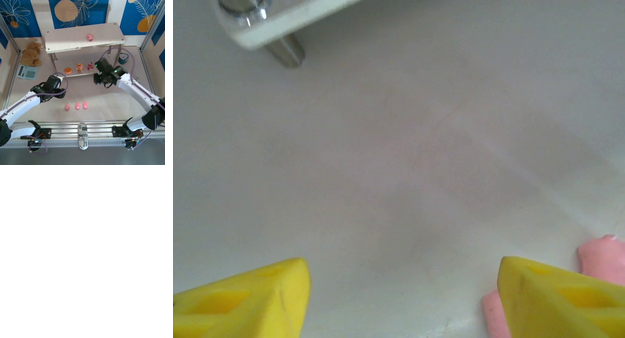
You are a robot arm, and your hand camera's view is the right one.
Tell me how far into the scene the metal shelf leg at 286,51 sits, measured from the camera. Reply in plain English.

20.3 centimetres or so.

Looking at this frame, how far are the fingertips from the piglet at 600,257? Reply in plain English.

roughly 17.0 centimetres

Before grasping the metal shelf leg at 286,51, does the gripper need to go left? (Y/N)

Y

Determine the vertical component, in the gripper camera image, of the metal shelf leg at 286,51's offset from the gripper's pointing line. Reply in plain English.

About 6.2 centimetres up.

